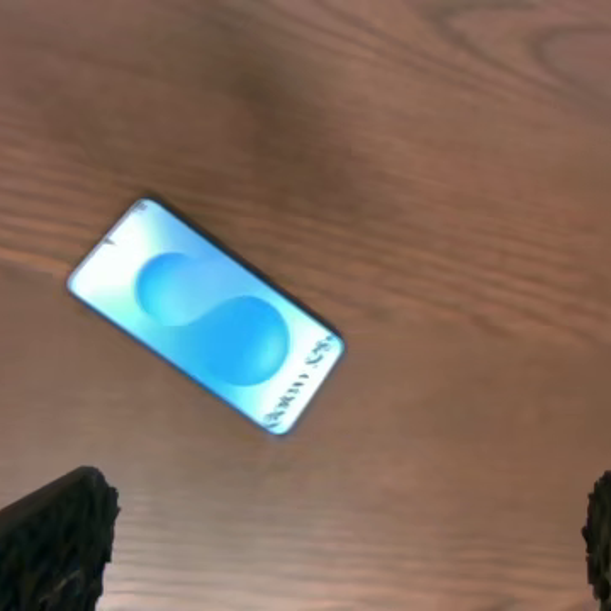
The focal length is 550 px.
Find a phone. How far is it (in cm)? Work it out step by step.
Pixel: (160, 279)
Opposite edges: (105, 238), (317, 388)
Size in pixels = sqrt((317 - 105)^2 + (388 - 238)^2) = 260 px
True size: about 15.5 cm
Distance = focal length * true size / size in pixels = 550 * 15.5 / 260 = 32.8 cm
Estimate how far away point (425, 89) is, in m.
0.415
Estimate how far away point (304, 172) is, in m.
0.374
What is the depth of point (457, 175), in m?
0.411
